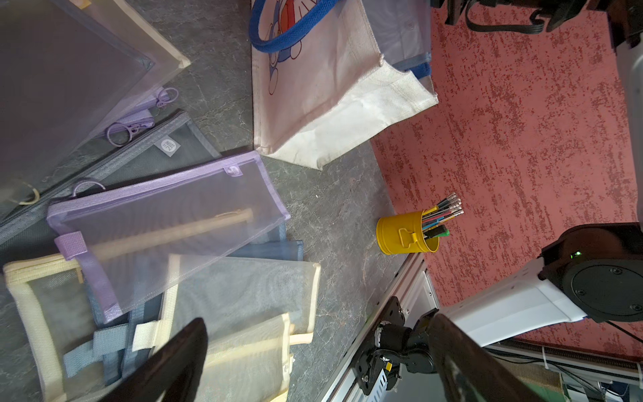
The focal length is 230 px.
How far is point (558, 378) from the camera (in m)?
0.556
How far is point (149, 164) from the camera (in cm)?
27.1
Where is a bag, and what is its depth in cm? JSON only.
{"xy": [331, 94], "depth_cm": 26.7}
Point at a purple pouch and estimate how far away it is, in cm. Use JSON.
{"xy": [128, 230], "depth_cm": 23.9}
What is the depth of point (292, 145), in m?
0.392
